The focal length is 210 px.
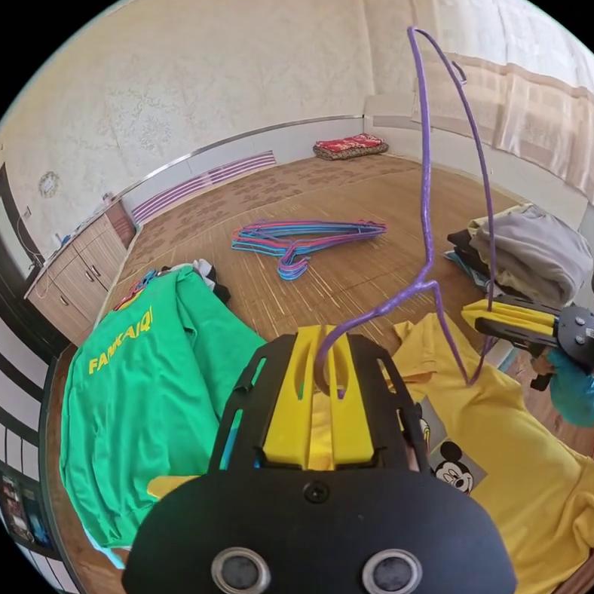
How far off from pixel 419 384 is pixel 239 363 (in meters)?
0.329

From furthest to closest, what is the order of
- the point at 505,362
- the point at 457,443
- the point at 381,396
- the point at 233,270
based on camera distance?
the point at 233,270
the point at 505,362
the point at 457,443
the point at 381,396

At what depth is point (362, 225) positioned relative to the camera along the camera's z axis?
0.629m

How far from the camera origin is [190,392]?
0.338 metres

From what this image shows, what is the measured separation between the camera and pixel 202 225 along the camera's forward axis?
3.678ft

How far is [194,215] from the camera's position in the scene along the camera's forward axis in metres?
1.340

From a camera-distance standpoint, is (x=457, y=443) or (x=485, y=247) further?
(x=485, y=247)

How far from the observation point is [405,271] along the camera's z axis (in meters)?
0.517

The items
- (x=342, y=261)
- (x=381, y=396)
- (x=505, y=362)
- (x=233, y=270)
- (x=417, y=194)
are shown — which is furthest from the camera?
(x=417, y=194)

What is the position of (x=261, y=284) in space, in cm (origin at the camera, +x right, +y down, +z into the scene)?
(-9.8, -3.6, 59.6)

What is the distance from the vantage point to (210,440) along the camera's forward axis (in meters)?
0.283

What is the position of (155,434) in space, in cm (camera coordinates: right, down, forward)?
(-29.1, 25.5, 31.3)

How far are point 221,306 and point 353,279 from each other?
335 mm

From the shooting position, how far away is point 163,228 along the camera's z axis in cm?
136.1

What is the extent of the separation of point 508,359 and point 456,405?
18.6 centimetres

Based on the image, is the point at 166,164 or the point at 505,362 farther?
the point at 166,164

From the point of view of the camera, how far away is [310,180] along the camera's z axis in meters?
1.307

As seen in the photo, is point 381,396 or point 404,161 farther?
point 404,161

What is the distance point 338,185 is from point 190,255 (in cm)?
86.5

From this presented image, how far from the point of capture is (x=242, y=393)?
80 mm

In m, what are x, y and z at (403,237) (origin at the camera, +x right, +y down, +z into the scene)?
(0.348, -0.209, 0.640)

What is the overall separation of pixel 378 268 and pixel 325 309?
0.654 ft

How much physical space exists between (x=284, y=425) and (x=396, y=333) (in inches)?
15.07
